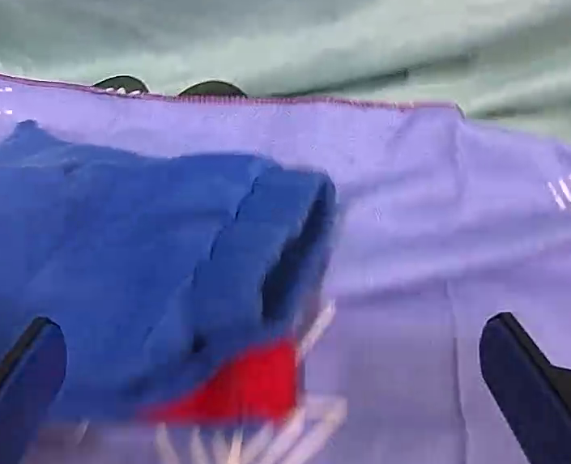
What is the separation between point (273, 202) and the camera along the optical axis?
23.6cm

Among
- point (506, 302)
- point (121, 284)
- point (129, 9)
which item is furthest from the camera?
point (129, 9)

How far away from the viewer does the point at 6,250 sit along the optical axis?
229 millimetres

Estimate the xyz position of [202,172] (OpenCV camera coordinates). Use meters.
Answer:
(-0.044, -0.031, 0.259)

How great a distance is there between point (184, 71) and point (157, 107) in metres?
0.039

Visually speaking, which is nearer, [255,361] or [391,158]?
[255,361]

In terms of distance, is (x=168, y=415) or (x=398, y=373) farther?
(x=398, y=373)

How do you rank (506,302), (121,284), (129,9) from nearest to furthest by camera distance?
(121,284)
(506,302)
(129,9)

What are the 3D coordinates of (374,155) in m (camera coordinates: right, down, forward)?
(0.057, -0.048, 0.311)

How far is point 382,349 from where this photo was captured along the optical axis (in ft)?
0.786

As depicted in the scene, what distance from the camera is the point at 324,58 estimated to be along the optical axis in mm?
336

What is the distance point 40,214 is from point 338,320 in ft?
0.550

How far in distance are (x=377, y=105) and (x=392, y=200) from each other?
0.252 feet

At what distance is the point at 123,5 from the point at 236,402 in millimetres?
300

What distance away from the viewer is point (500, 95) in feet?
1.094

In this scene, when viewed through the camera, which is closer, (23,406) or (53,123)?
(23,406)

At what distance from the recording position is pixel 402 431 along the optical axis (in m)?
0.211

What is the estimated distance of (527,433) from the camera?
3.42 inches

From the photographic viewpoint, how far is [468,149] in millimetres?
303

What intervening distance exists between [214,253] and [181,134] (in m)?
0.147

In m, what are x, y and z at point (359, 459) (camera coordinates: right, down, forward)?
(0.032, 0.102, 0.204)

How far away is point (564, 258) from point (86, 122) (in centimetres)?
33.8

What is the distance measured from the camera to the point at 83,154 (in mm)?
282
